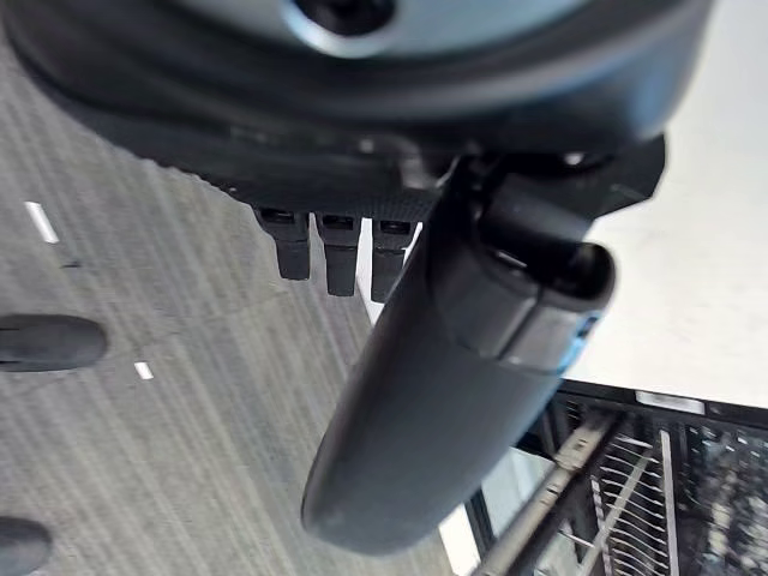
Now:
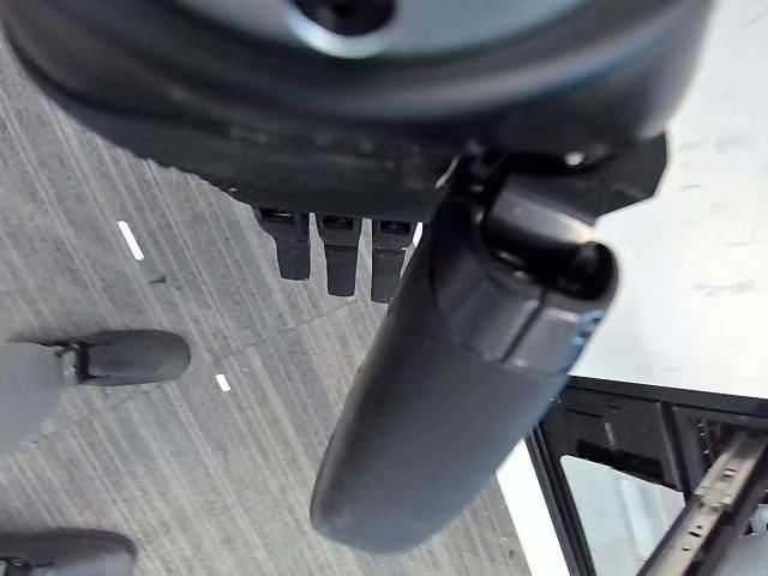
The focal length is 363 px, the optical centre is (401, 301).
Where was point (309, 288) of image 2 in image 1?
[237, 278]
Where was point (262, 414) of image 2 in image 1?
[186, 401]
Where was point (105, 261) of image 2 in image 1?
[13, 243]
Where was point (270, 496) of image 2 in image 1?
[194, 480]
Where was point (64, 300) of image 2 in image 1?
out of view
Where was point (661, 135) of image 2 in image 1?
on the gripper
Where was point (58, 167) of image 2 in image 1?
out of view
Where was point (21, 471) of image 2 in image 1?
out of view
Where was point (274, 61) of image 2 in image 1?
on the gripper
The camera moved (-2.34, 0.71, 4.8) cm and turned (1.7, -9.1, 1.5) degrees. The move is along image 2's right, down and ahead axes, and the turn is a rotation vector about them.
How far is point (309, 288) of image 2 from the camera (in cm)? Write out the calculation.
Same point in image 1: (237, 278)
Lens distortion: small
Without the rotation = (237, 278) rotated by (-1.7, 9.1, -1.5) degrees = (302, 293)
Shift in x = 302 - 309 = -7 px, too small to triangulate
Depth by eye ~ 63.8 cm
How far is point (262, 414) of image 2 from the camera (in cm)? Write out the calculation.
Same point in image 1: (186, 401)
Lens distortion: small
Without the rotation = (186, 401) rotated by (-1.7, 9.1, -1.5) degrees = (259, 409)
Shift in y = 409 - 414 = -5 px, too small to triangulate
Depth by eye ~ 59.9 cm
